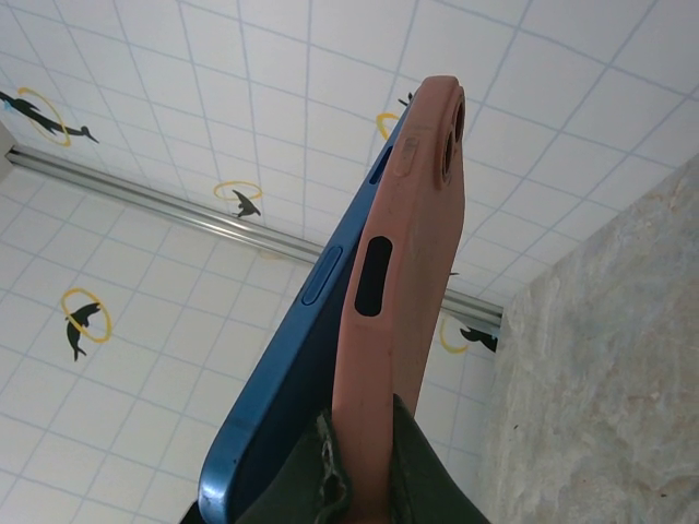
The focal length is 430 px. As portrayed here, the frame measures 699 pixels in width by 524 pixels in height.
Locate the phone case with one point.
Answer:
(398, 273)

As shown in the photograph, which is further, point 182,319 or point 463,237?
point 182,319

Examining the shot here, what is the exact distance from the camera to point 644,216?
1.364 feet

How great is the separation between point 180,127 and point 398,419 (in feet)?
2.055

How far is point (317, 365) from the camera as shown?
0.104m

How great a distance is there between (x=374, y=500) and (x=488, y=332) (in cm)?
75.3

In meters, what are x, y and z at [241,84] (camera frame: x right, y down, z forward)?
(-0.131, -0.209, 0.499)

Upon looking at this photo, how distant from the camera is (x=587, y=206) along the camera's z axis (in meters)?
0.493

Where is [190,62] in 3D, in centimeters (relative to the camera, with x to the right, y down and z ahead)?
(-19.0, -23.3, 49.4)

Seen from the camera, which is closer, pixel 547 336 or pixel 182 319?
pixel 547 336

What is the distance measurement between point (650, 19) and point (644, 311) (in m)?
0.233

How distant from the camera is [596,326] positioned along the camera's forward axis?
0.436m

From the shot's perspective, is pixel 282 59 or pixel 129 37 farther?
pixel 129 37

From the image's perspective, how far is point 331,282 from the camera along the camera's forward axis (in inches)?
4.34

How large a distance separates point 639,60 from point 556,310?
298mm

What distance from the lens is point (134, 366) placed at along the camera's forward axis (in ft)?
2.253

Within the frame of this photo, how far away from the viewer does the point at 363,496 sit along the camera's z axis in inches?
2.82

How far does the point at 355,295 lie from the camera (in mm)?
91
